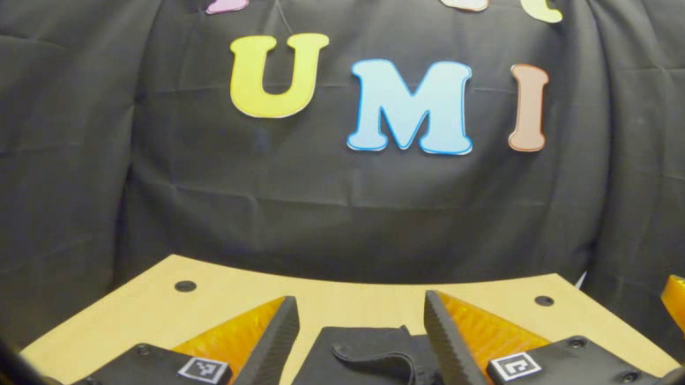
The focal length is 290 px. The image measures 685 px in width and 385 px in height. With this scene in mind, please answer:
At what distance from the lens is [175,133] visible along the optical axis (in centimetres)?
104.9

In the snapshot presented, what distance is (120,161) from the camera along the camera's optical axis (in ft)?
3.61

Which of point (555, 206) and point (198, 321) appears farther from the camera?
point (555, 206)

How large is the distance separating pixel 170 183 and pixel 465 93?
4.154 ft

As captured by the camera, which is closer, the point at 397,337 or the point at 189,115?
the point at 397,337

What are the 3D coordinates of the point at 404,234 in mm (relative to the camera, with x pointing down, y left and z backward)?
(171, -214, -963)

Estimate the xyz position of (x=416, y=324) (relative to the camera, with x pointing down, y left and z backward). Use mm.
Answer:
(353, -167, -578)

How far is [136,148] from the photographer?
1118 mm

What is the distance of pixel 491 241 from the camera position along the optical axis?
92.7 centimetres

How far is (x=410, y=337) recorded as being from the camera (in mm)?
504

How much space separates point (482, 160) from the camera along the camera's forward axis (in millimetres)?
871

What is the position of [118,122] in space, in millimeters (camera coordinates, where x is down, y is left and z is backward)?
(-361, 1115, -1032)

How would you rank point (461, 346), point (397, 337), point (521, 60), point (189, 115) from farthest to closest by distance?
1. point (189, 115)
2. point (521, 60)
3. point (397, 337)
4. point (461, 346)

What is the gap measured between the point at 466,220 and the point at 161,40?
163.6cm

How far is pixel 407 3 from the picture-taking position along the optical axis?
79.9cm

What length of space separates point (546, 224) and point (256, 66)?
1.30 meters

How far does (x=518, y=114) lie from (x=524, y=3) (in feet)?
1.85

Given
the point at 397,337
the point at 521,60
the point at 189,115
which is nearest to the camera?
the point at 397,337

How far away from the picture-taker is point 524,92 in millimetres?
789

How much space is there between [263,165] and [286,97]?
0.956 feet

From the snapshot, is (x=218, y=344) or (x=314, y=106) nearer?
(x=218, y=344)

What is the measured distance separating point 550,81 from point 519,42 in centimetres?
20.1

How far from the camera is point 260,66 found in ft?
3.04
